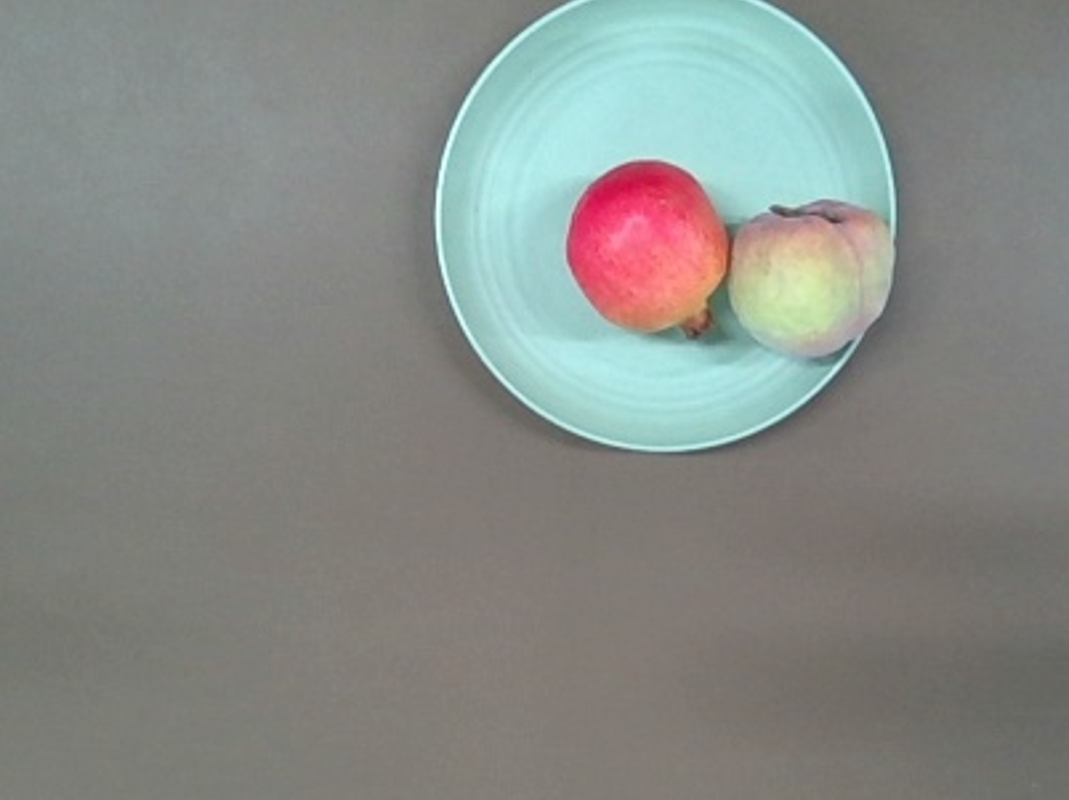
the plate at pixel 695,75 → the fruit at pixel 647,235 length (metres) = 0.105
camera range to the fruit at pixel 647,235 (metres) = 0.465
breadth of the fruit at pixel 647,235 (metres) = 0.075
